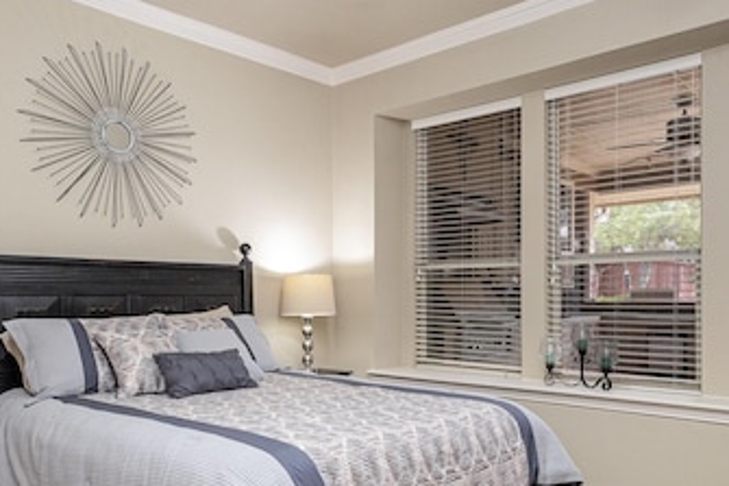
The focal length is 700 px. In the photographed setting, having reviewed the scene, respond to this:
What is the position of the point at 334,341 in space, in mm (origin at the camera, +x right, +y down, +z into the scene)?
(-220, 719, 5066)

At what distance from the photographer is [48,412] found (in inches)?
108

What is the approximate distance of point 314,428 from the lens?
2.27m

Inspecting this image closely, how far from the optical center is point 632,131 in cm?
401

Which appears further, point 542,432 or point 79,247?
point 79,247

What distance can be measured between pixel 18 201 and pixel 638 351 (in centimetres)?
338

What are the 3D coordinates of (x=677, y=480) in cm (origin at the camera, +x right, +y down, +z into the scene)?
(154, 117, 336)

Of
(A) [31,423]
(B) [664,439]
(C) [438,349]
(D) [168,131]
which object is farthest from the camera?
(C) [438,349]

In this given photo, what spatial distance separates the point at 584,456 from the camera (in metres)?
3.71

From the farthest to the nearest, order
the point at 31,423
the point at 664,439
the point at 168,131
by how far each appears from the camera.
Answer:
the point at 168,131
the point at 664,439
the point at 31,423

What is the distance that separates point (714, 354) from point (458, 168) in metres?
2.06

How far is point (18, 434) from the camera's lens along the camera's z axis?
9.05 ft

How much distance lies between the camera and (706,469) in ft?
10.7

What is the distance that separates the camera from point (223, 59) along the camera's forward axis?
4.51 m

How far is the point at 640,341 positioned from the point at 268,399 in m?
2.20

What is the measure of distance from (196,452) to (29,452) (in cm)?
110

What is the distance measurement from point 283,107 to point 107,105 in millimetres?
1284

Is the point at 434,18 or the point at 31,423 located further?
the point at 434,18

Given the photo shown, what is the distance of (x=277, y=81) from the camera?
483 centimetres

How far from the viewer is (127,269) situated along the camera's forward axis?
12.7 ft

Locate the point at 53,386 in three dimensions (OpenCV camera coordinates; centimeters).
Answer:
(-134, 62, 300)

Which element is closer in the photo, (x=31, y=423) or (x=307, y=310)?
(x=31, y=423)

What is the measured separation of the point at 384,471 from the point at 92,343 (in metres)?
1.74
